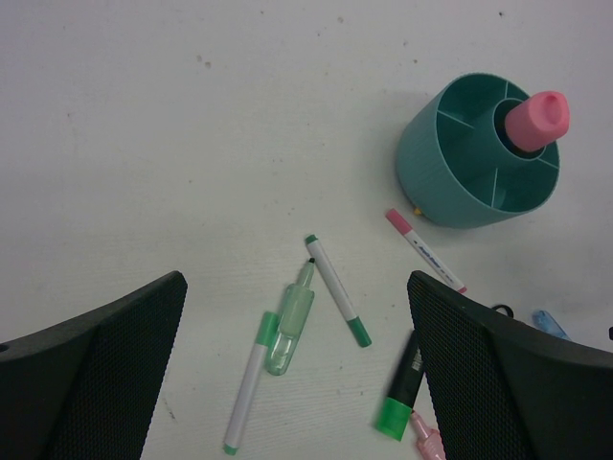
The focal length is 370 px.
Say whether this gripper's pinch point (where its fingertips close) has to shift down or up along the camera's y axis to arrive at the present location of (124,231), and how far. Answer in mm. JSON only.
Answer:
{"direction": "up", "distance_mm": 26}

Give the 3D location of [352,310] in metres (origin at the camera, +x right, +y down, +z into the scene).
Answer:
(0.040, 0.077, 0.369)

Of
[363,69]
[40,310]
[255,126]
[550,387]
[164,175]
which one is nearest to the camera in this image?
[550,387]

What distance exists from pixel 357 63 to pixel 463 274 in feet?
0.917

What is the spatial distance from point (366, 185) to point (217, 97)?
0.184 meters

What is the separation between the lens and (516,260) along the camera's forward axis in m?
0.453

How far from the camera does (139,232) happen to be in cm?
33.8

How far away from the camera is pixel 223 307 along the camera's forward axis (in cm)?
34.5

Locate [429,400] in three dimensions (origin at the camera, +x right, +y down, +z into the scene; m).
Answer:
(0.120, 0.172, 0.381)

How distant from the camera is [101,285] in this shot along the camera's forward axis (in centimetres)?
32.0

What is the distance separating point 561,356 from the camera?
65mm

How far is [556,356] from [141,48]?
1.423 feet

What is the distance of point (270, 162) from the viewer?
389mm

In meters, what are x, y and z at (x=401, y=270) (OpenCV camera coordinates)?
(0.097, 0.041, 0.405)

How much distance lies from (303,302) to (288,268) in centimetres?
3.7

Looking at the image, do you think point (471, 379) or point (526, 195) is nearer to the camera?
point (471, 379)

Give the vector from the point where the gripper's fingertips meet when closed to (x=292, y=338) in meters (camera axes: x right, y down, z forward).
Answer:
(-0.011, 0.075, 0.202)

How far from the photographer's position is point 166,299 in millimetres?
127

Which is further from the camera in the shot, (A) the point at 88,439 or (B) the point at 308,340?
(B) the point at 308,340

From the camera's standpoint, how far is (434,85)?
18.79 inches

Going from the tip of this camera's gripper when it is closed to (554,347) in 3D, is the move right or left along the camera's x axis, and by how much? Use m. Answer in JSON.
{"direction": "right", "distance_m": 0.057}

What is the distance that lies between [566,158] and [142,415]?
598 mm

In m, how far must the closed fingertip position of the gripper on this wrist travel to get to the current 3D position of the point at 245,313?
0.214

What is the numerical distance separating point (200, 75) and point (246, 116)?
6.4cm

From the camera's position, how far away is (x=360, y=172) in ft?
1.370

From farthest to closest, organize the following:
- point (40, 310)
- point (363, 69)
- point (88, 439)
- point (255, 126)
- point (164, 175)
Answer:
point (363, 69)
point (255, 126)
point (164, 175)
point (40, 310)
point (88, 439)

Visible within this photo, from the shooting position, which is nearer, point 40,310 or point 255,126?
point 40,310
